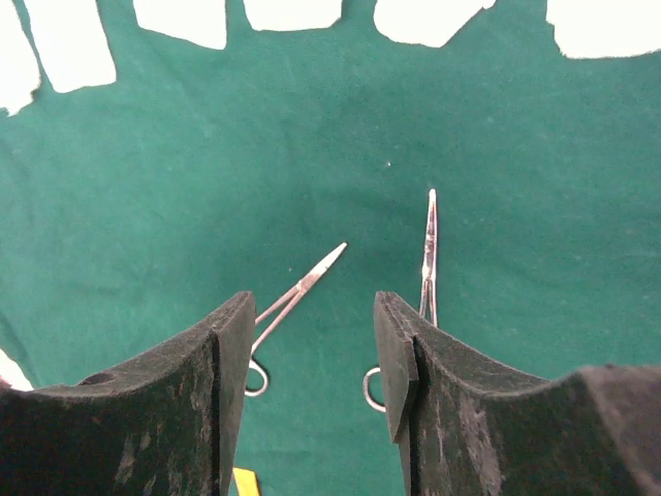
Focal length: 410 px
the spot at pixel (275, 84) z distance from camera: 0.198 meters
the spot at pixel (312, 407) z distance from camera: 0.249 meters
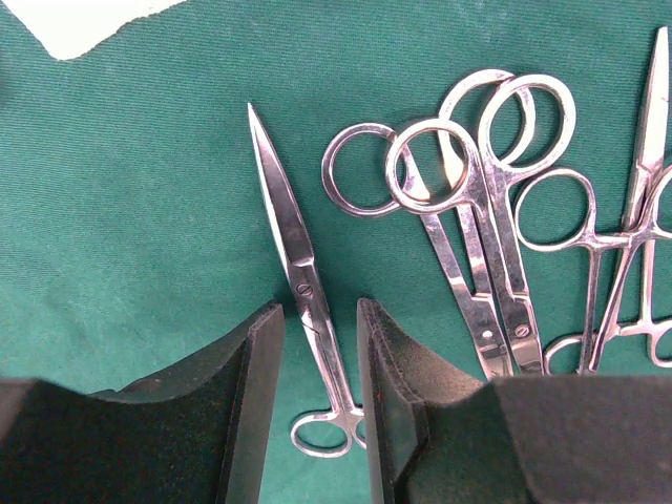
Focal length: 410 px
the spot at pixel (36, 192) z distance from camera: 0.124 meters
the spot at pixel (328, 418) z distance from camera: 0.180 meters
